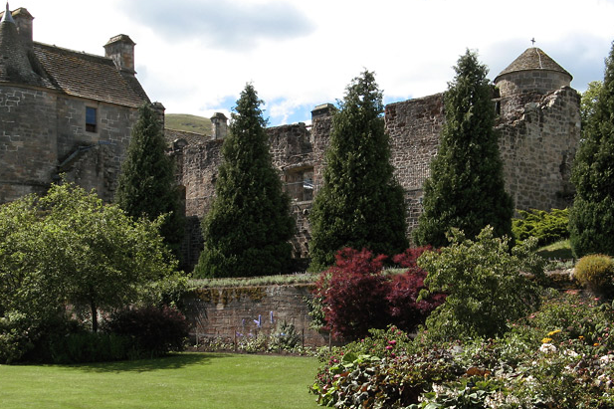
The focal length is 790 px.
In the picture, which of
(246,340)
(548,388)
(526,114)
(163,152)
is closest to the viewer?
(548,388)

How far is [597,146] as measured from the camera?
68.5 feet

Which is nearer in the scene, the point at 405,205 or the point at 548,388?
the point at 548,388

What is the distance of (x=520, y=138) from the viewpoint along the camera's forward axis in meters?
25.7

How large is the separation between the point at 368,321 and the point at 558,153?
11682 millimetres

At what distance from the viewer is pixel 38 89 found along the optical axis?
1326 inches

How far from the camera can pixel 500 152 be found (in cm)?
2467

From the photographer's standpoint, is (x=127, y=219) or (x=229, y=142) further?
(x=229, y=142)

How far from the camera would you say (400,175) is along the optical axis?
27429 millimetres

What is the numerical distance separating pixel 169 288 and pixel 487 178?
32.2ft

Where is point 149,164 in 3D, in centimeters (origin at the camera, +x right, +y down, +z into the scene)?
(-626, -158, 3117)

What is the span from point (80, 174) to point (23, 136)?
282 cm

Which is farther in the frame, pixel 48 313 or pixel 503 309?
pixel 48 313

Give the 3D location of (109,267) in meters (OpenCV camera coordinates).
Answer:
(-4.94, 1.57, 19.57)

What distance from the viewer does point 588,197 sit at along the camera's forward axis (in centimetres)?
2081

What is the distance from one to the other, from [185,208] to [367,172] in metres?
13.2

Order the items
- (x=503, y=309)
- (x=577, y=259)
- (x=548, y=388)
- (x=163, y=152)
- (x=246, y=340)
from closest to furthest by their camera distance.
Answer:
(x=548, y=388) < (x=503, y=309) < (x=577, y=259) < (x=246, y=340) < (x=163, y=152)

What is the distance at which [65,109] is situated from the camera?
35.2 m

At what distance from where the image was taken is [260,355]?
19846mm

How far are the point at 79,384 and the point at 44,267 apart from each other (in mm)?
5919

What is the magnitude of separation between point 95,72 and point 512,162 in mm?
21420

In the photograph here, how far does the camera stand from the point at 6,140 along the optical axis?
32818 mm

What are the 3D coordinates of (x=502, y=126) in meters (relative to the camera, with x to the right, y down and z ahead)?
(6.25, -2.48, 25.38)
